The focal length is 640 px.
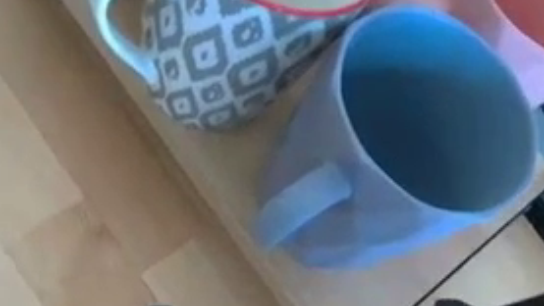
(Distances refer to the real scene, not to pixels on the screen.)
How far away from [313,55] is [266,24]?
0.105 ft

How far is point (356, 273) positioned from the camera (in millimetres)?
309

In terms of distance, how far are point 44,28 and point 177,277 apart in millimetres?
156

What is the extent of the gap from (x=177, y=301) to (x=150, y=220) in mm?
45

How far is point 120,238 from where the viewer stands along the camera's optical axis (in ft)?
1.046

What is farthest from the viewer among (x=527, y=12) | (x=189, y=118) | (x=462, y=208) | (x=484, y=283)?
(x=484, y=283)

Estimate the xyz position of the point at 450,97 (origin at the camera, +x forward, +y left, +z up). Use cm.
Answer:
(27.7, -7.4, 2.3)

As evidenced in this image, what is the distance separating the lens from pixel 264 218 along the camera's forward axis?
239 mm

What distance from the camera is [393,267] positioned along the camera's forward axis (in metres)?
0.319

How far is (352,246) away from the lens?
259mm

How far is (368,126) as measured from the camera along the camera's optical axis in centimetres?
29.4

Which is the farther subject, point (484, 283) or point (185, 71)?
point (484, 283)

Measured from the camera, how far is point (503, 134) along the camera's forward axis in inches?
10.24

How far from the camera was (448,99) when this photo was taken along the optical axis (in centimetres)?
27.7

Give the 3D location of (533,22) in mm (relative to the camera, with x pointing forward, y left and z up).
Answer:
(331, -128, 63)

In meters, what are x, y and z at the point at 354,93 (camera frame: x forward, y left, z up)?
(0.279, -0.035, 0.024)

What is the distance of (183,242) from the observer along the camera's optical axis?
330 mm

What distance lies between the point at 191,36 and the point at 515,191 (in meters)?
0.133

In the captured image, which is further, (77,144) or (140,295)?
(77,144)

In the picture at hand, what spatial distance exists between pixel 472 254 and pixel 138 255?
0.177m

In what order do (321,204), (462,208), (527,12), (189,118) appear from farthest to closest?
1. (527,12)
2. (189,118)
3. (462,208)
4. (321,204)

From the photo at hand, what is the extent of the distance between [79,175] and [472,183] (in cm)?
19.0

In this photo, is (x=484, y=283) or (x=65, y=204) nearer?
(x=65, y=204)
